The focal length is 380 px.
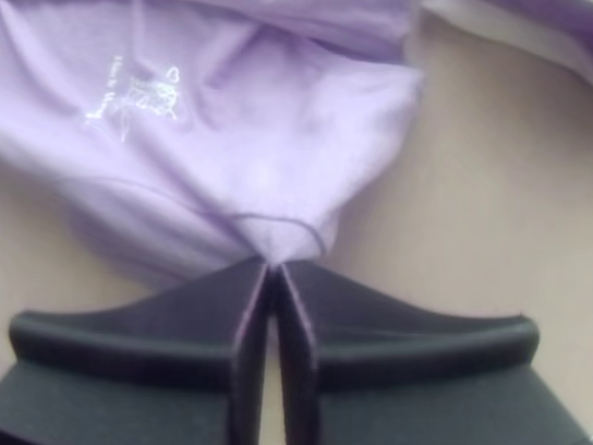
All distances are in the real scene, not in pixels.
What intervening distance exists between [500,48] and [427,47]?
55 millimetres

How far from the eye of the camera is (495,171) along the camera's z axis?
21.4 centimetres

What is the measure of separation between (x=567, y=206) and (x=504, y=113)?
79 mm

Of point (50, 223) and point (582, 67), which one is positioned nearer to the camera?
point (582, 67)

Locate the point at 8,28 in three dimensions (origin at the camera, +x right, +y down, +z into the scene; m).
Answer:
(-0.286, -0.179, 0.250)

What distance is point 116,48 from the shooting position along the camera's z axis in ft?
0.78

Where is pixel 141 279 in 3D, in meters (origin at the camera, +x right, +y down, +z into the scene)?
(-0.108, 0.043, 0.248)

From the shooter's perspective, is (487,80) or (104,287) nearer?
(487,80)

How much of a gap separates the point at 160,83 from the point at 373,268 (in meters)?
0.18

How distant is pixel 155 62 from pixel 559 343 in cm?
34.9

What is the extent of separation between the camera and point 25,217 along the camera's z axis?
0.27 meters

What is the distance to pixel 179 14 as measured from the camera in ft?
0.75

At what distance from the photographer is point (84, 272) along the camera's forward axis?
256 mm

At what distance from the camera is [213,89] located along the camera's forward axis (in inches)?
8.47

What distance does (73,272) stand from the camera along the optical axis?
258 mm

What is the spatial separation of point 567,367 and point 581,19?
23.4 cm

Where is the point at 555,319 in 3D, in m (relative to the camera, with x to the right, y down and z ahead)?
(0.180, 0.075, 0.211)

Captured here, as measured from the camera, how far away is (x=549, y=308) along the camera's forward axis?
0.21 metres

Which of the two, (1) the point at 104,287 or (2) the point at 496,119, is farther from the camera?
(1) the point at 104,287

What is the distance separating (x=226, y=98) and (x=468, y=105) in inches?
6.06

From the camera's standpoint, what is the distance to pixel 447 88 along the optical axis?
0.22 meters
